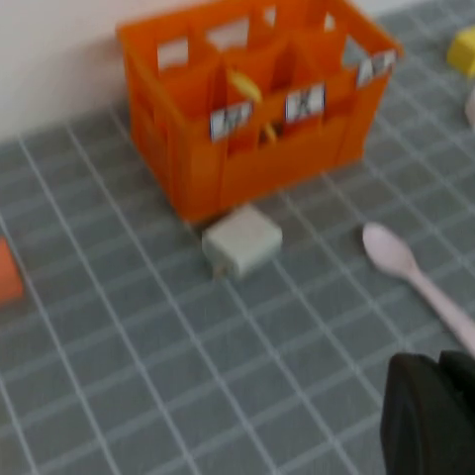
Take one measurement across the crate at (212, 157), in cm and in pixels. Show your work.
Actual size: about 24.9 cm
Edge pixels: (130, 131), (394, 62)
Size in pixels = sqrt((394 - 130)^2 + (131 - 62)^2) = 273 px
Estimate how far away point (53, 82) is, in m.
0.586
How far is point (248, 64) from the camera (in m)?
0.500
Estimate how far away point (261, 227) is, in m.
0.509
